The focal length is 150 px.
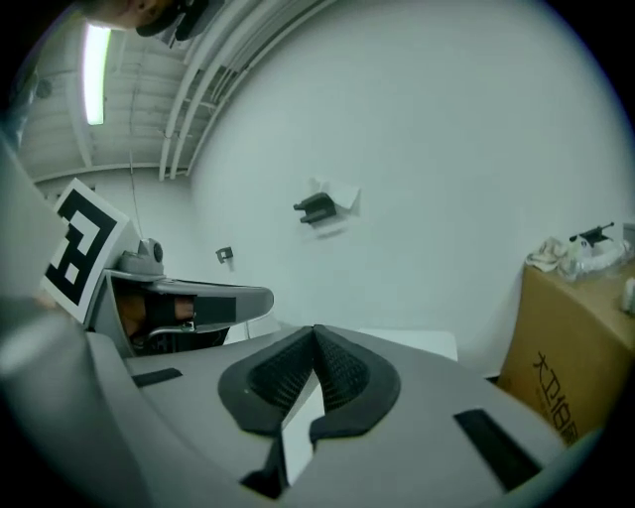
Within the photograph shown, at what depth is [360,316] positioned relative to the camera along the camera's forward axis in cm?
69.2

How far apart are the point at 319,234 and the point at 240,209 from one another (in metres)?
0.77

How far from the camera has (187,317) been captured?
0.07m

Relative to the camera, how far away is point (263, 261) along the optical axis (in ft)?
3.46

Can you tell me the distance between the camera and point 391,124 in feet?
1.49

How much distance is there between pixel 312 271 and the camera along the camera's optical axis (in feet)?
2.67

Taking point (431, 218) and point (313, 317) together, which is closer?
point (431, 218)

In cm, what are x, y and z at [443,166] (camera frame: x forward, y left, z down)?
(39.5, -45.4, -30.2)

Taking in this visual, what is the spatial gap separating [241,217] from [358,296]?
103.2cm

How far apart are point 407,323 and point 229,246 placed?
1.49 meters

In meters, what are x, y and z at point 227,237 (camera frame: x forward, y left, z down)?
(1.323, 0.839, -0.130)

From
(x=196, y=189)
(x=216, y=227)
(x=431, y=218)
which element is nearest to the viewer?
(x=431, y=218)

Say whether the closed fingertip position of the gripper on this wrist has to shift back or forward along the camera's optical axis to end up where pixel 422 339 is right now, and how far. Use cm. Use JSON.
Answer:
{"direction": "forward", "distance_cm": 30.3}

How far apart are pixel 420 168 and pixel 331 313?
2.584 ft

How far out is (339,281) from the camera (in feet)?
2.38

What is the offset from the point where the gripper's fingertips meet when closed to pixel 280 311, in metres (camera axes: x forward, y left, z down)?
(0.946, 0.251, 0.390)

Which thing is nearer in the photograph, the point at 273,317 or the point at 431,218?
the point at 431,218

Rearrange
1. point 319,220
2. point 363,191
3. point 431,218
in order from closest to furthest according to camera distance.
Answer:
point 431,218
point 363,191
point 319,220

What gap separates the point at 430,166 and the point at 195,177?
2627mm

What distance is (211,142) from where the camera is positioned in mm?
1305

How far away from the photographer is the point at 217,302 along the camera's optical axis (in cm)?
8.7

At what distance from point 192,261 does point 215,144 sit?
62.20 inches

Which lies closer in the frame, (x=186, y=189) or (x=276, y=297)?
(x=276, y=297)

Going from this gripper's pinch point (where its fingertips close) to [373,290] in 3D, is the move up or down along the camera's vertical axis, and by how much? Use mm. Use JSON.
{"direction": "down", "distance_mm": 122}

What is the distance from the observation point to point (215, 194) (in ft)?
4.47

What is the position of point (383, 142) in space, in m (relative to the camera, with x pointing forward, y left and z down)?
(0.492, -0.272, -0.434)

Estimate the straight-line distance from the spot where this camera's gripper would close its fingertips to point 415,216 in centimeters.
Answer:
57.0
